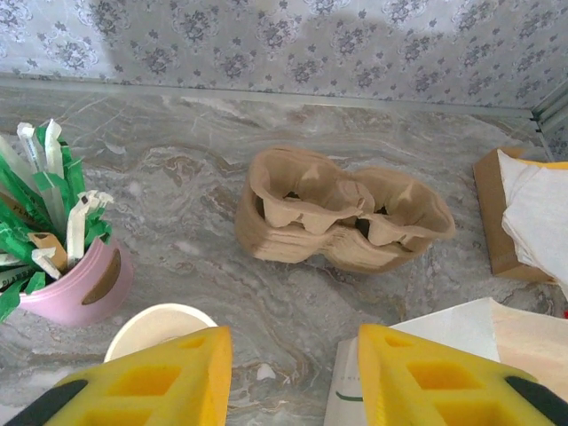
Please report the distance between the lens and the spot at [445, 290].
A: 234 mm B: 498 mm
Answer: B: 498 mm
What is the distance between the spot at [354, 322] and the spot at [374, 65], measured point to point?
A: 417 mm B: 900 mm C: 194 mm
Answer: A: 417 mm
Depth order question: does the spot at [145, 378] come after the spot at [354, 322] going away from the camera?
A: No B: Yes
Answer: A: No
